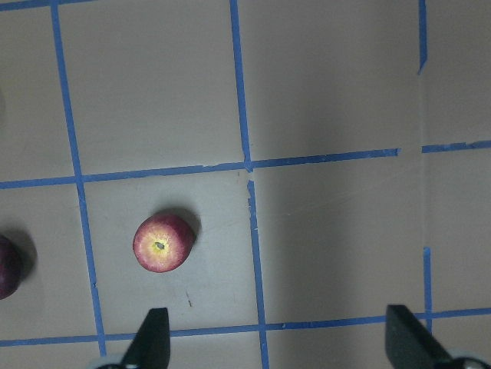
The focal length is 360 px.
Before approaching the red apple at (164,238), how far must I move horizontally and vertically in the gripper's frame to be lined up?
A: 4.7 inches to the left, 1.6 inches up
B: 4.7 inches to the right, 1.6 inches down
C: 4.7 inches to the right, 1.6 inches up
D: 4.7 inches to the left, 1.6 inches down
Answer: D: 4.7 inches to the left, 1.6 inches down
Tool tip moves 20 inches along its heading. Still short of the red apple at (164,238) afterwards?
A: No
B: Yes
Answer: A: No
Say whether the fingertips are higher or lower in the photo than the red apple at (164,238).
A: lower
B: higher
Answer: A: lower
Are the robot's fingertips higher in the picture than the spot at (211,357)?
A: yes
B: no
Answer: A: yes
